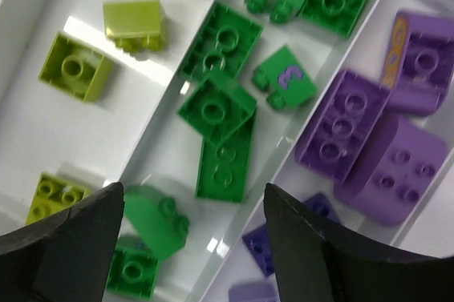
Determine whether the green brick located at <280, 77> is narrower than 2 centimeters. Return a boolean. False
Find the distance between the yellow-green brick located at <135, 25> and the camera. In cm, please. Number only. 17.5
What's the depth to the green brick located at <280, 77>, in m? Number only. 0.176
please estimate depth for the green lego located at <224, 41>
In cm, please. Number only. 18.9
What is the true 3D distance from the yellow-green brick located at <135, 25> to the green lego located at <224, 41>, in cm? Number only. 5.3
